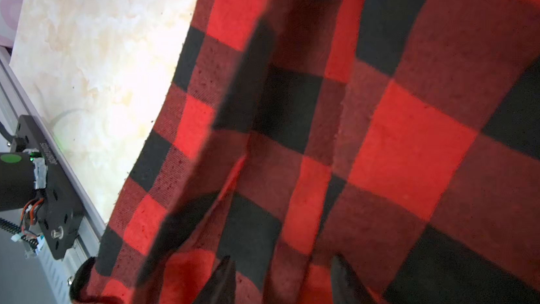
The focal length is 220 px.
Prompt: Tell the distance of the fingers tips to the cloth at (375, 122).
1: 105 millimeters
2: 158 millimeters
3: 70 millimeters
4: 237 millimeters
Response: 3: 70 millimeters

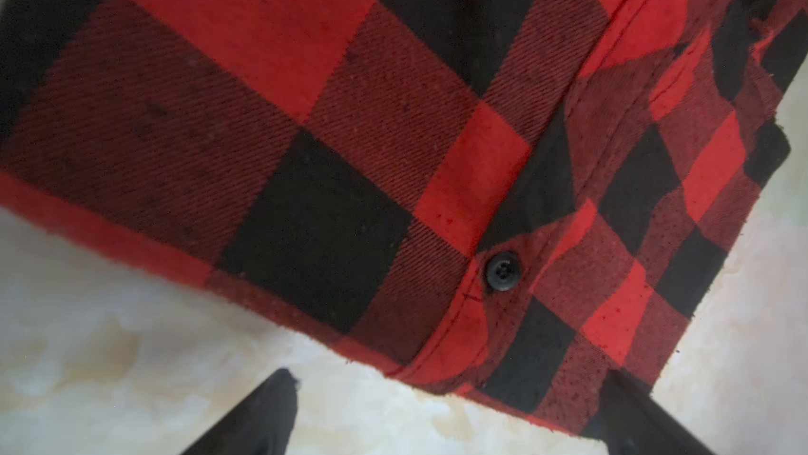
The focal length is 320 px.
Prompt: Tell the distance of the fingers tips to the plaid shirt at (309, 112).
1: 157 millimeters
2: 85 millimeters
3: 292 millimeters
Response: 2: 85 millimeters

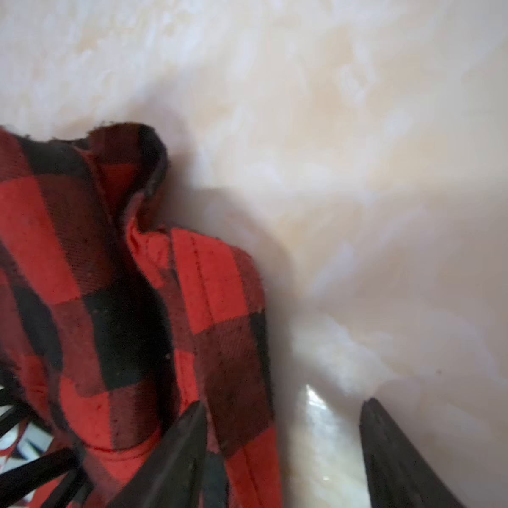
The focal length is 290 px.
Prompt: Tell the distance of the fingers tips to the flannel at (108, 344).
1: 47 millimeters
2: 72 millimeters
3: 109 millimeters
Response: 2: 72 millimeters

